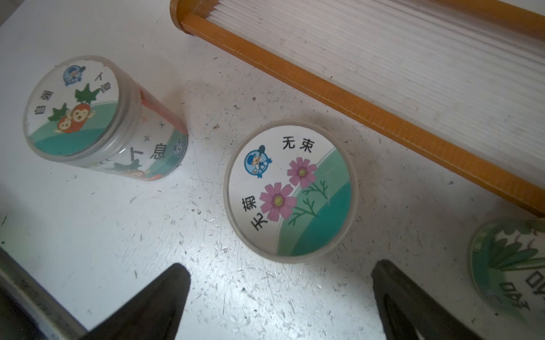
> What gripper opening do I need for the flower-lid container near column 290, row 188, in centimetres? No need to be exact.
roughly 8 centimetres
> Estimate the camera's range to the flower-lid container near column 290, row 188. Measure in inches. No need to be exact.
roughly 5 inches
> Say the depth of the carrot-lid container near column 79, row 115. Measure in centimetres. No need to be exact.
roughly 14 centimetres
